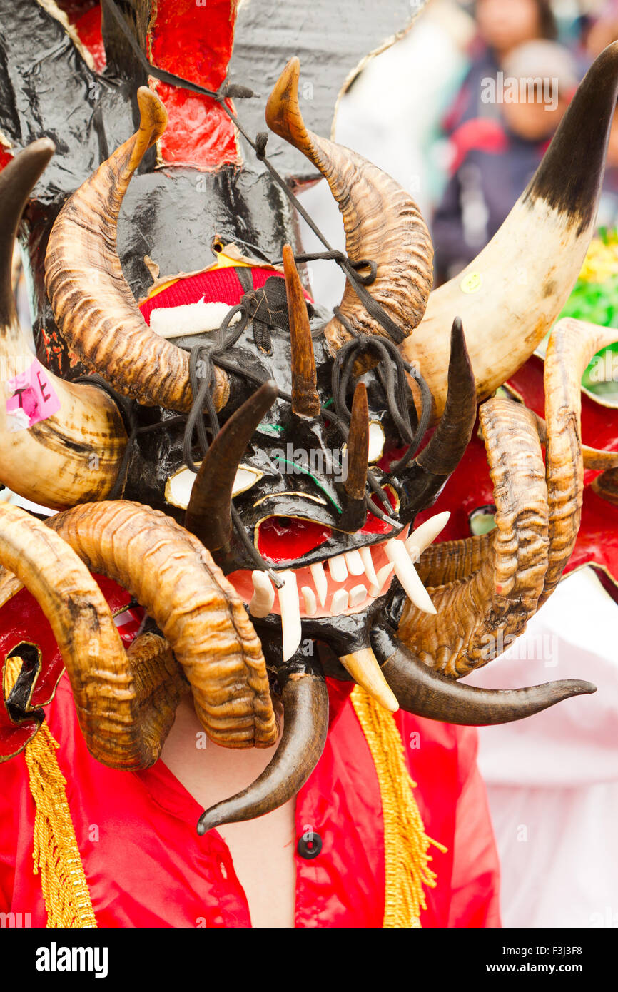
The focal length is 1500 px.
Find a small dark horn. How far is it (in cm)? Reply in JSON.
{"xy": [458, 696], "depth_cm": 125.0}
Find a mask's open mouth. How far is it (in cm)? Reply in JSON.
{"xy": [335, 584], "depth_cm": 124.0}
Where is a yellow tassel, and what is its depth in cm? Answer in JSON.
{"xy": [397, 818], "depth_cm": 152.0}
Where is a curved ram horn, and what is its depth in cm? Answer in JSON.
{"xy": [105, 282], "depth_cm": 119.3}
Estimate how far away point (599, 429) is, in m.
1.44
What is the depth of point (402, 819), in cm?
152.0
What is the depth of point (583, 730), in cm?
208.1
